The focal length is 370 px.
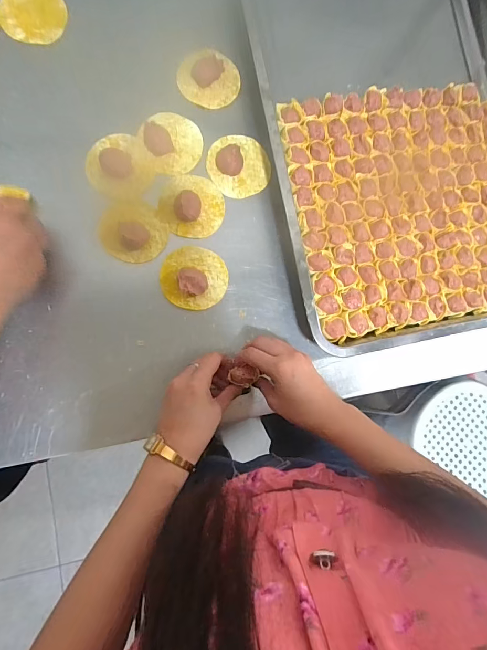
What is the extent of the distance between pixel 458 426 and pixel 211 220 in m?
0.727

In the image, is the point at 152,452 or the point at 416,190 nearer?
the point at 152,452

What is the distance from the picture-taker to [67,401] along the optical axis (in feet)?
1.429

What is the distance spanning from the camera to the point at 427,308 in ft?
1.575

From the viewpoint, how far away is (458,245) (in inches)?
19.64

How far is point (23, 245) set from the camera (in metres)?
0.379

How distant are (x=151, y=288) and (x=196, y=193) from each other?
0.136 meters

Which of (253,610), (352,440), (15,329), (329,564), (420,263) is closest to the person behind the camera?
(253,610)

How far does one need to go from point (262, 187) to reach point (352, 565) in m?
0.430

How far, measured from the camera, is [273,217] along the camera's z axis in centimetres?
49.7

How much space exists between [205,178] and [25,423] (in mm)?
370

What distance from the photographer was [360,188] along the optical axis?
1.597 ft

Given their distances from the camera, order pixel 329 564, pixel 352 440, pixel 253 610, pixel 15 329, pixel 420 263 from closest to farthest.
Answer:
pixel 253 610
pixel 329 564
pixel 352 440
pixel 15 329
pixel 420 263

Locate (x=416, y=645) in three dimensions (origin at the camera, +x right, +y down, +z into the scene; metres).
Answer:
(0.073, 0.136, 0.158)

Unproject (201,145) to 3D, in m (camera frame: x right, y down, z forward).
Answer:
(-0.056, -0.237, 0.489)

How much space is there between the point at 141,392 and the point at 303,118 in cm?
40.6

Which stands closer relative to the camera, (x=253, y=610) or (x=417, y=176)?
(x=253, y=610)

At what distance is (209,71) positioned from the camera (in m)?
0.494

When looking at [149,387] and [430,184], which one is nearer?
[149,387]

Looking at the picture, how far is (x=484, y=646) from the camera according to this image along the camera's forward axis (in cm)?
15.0

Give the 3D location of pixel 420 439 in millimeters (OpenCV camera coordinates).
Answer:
(386, 250, 812)

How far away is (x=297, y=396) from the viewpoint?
37.9 centimetres

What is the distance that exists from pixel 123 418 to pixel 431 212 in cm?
47.8
